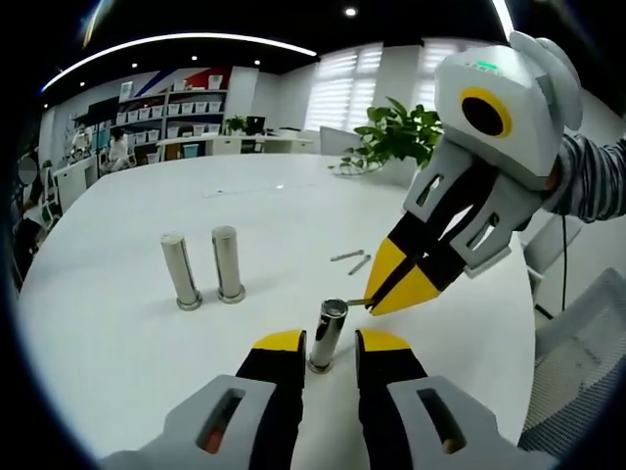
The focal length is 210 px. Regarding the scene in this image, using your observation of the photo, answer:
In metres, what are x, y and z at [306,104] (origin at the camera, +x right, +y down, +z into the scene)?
(-0.435, -2.906, 3.774)

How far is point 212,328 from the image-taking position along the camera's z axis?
135mm

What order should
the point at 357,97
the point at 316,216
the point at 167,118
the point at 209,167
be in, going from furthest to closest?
the point at 167,118, the point at 357,97, the point at 209,167, the point at 316,216

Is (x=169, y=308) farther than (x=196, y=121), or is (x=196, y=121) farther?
(x=196, y=121)

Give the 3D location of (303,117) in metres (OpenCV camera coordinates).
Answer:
(-0.497, -2.606, 3.898)

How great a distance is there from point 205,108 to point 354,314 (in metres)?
5.353

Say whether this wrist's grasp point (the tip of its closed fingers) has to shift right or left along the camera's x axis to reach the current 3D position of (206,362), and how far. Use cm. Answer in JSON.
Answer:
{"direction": "left", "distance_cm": 8.8}

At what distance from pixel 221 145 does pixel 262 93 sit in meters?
3.303

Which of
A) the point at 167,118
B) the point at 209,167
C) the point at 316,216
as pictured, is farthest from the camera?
the point at 167,118

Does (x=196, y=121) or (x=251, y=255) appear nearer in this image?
(x=251, y=255)

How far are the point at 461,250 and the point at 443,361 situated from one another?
11.0 centimetres

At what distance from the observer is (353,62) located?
8.651 ft

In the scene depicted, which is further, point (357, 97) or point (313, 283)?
point (357, 97)

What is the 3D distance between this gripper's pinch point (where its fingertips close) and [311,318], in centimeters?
5.5

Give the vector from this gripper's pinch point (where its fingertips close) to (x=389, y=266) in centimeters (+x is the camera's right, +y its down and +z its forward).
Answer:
(3.7, -4.1, 1.2)

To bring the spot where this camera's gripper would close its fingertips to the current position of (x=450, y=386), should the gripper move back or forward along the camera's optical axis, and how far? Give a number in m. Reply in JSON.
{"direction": "back", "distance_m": 0.068}

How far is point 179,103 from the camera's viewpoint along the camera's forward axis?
118.51 inches

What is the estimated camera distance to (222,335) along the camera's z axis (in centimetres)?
13.3

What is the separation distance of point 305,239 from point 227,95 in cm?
539.2

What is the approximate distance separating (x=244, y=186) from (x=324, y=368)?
0.436 metres

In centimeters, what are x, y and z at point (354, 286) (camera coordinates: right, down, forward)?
(2.9, 5.0, 21.4)

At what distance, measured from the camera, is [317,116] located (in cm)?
358.6

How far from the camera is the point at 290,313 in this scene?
168 mm

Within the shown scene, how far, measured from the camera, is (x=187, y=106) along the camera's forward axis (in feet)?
10.348

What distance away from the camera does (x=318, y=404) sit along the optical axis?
0.101 metres

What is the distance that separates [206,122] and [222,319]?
206.79 inches

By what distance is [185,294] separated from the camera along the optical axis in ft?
0.452
